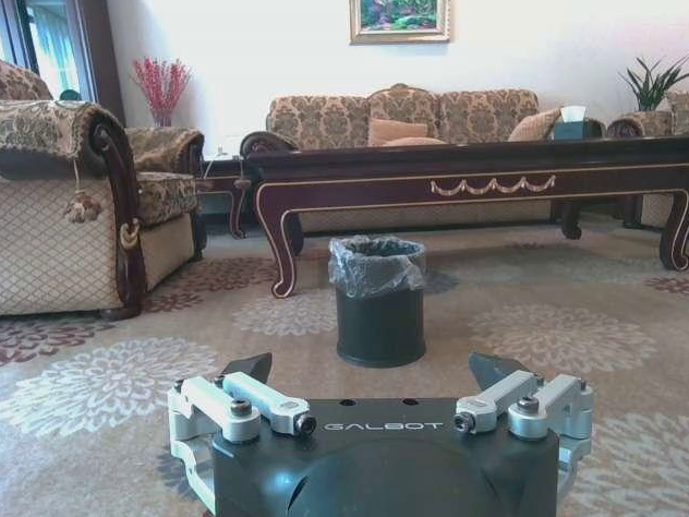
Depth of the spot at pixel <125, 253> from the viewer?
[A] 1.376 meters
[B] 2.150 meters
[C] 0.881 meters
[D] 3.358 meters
A
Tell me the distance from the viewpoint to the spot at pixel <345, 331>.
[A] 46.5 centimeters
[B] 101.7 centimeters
B
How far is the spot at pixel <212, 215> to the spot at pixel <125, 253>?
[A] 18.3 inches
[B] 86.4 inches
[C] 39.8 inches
B
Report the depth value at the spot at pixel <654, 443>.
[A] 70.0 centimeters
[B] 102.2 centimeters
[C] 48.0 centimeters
A
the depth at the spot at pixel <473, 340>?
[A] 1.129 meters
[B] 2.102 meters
A
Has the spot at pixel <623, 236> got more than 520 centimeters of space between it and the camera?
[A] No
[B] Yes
A
